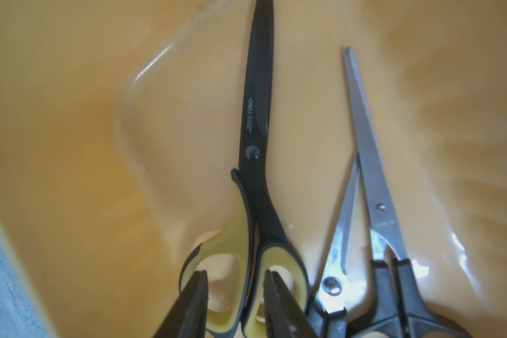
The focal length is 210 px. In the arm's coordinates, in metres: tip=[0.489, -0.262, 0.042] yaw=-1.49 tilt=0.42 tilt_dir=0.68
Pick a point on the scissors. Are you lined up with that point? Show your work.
Scissors: pixel (275, 252)
Going straight down, the gripper lands at: (240, 269)
Offset right in the image ≈ 0.016 m
Offset up in the image ≈ 0.008 m
Image right, in the arm's axes = (cos(yaw), sin(yaw)) = (cos(-1.49), sin(-1.49)) = (0.081, -0.997)
Image up, in the arm's axes = (-sin(yaw), cos(yaw)) = (0.997, 0.081)
Move = offset right × image right + offset up × image up = 0.016 × (0.081, -0.997) + 0.008 × (0.997, 0.081) = (0.009, -0.015) m
New position = tip + move = (0.489, -0.262) + (0.009, -0.015) = (0.498, -0.277) m
Distance to move = √(0.009² + (-0.015)²) = 0.017 m
Lined up (within 0.02 m)? 0.017 < 0.02, so yes
